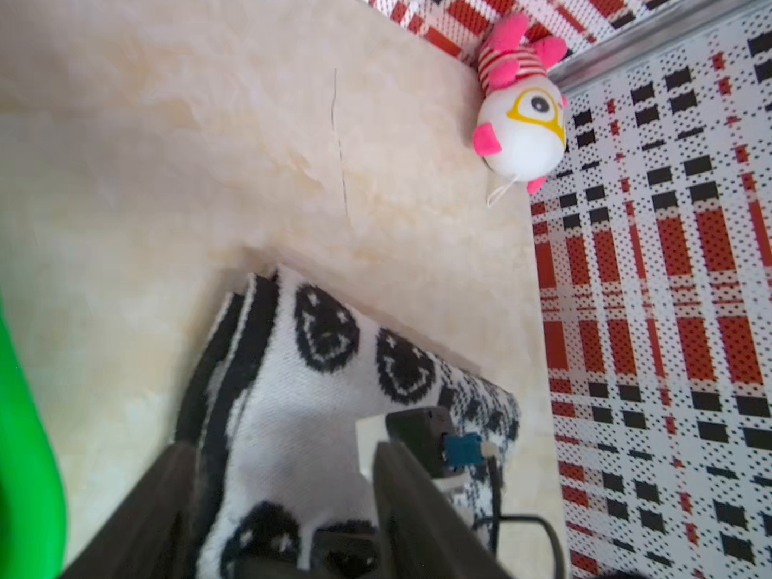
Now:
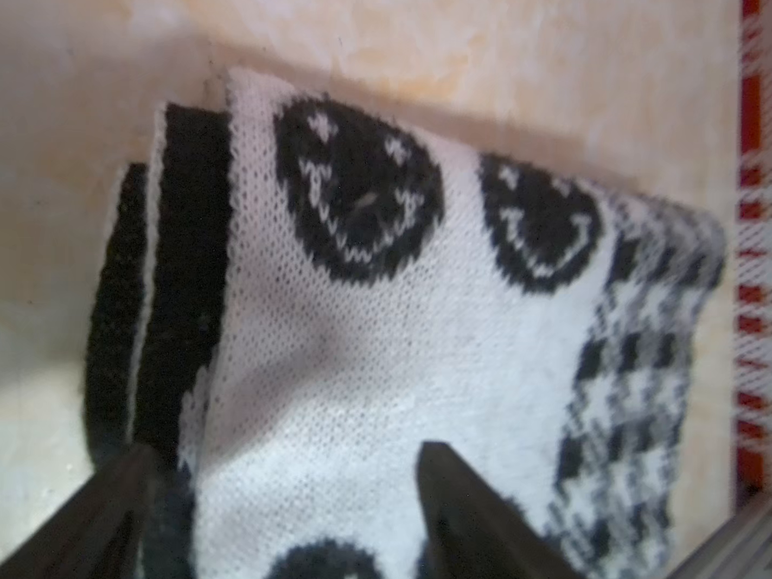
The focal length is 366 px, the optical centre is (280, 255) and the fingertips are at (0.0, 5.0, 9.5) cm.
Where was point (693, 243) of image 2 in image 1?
[492, 403]
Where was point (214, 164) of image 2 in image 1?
[271, 304]
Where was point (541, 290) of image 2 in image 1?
[400, 401]
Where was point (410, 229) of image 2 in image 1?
[342, 353]
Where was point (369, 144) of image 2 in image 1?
[331, 310]
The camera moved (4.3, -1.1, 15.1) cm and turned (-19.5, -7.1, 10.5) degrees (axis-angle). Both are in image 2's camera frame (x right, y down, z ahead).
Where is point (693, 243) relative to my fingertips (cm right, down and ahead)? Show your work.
Match in image 1: (492, 403)
Lens distortion: small
Corrected for the turn = (492, 403) rotated by (19.5, 7.1, -10.5) degrees = (556, 233)
Shift in x = 556 - 693 = -137 px
Pixels from centre = 556 - 280 = 276 px
Depth = (focal length · move right - pixels from centre · move ahead) / shift = (366 · 4.3 - 276 · 15.1) / (-137) = (1573.8 - 4167.6) / (-137) = -2593.8 / (-137) = 18.9 cm
Right of the camera ≈ 21.5 cm
Down from the camera ≈ -0.6 cm
From the fingertips = (right, down, depth) - fingertips = (21.5, -0.6, 18.9) - (0.0, 5.0, 9.5) = (21.5, -5.6, 9.4) cm
Between the fingers? no
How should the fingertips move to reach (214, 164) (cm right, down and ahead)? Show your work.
Match in image 1: (271, 304)
Lens distortion: small
Corrected for the turn = (271, 304) rotated by (19.5, 7.1, -10.5) degrees = (314, 175)
Shift in x = 314 - 214 = 100 px
Pixels from centre = 314 - 280 = 34 px
Depth = (focal length · move right - pixels from centre · move ahead) / shift = (366 · 4.3 - 34 · 15.1) / 100 = (1573.8 - 513.4) / 100 = 1060.4 / 100 = 10.6 cm
Right of the camera = (x - centre x) · depth / focal length = (214 - 280) · 10.6 / 366 = -1.9 cm
Down from the camera = (y - centre y) · depth / focal length = (164 - 255) · 10.6 / 366 = -2.6 cm
From the fingertips = (right, down, depth) - fingertips = (-1.9, -2.6, 10.6) - (0.0, 5.0, 9.5) = (-1.9, -7.6, 1.1) cm
Between the fingers? no
